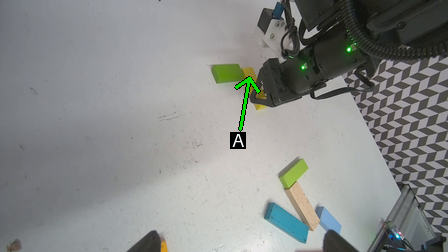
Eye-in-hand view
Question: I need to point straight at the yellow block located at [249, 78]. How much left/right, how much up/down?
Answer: 0.036 m to the right, then 0.038 m up

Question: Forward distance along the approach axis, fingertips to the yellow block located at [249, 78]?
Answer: 0.311 m

